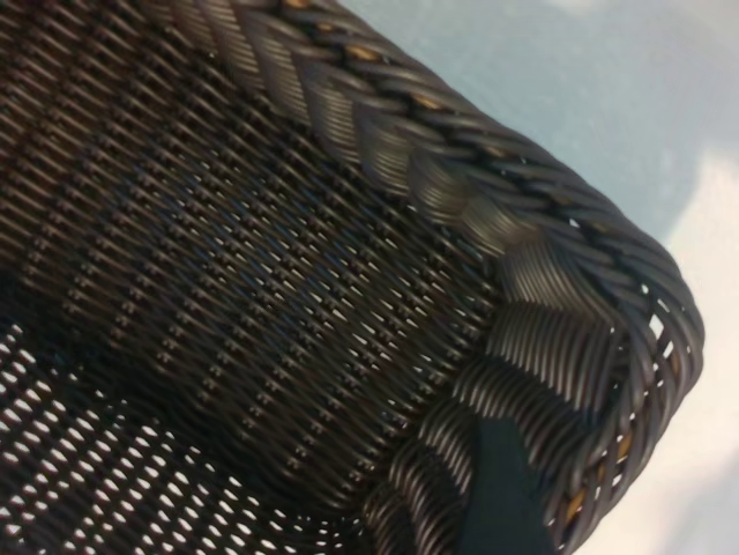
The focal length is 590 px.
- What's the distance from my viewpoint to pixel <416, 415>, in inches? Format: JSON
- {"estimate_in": 10.2}
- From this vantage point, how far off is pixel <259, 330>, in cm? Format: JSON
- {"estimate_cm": 26.2}
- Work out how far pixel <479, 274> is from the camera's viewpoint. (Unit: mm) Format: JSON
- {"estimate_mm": 254}
